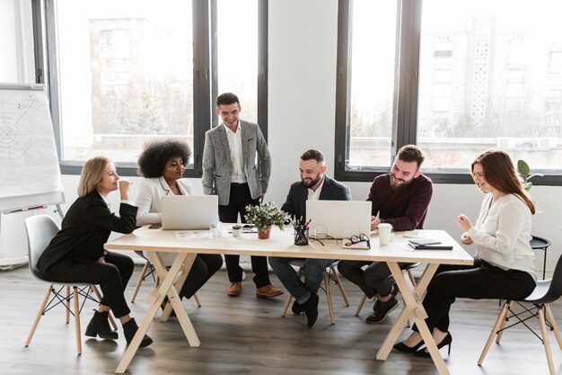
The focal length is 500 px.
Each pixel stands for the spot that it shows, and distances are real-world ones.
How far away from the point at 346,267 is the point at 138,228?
1.48 metres

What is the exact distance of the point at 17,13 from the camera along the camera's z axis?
16.4 ft

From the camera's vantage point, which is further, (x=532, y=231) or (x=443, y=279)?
(x=532, y=231)

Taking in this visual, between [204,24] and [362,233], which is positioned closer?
[362,233]

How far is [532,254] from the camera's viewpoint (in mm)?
2883

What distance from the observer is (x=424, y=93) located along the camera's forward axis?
461 centimetres

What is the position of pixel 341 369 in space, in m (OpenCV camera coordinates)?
(0.35, 1.06, 2.90)

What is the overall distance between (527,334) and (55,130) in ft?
15.7

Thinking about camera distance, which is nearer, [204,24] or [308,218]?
[308,218]

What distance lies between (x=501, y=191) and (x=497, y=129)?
1862 mm

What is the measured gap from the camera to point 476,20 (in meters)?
4.46

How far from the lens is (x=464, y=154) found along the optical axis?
4629mm

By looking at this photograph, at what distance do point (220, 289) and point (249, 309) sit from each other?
56cm

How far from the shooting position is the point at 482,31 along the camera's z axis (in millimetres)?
4461

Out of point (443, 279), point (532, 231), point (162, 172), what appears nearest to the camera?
point (443, 279)

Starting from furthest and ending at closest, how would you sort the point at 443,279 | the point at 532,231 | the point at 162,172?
the point at 532,231 > the point at 162,172 > the point at 443,279

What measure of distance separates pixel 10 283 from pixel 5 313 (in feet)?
2.65

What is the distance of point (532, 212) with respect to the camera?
287 cm

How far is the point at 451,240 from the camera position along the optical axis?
10.1ft

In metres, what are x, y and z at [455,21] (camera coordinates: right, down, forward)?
(1.58, -1.50, 4.50)

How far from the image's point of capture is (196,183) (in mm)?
4980

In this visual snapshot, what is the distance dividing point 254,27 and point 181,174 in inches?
71.7

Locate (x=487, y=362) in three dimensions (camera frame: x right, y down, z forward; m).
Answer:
(1.24, 1.05, 2.98)
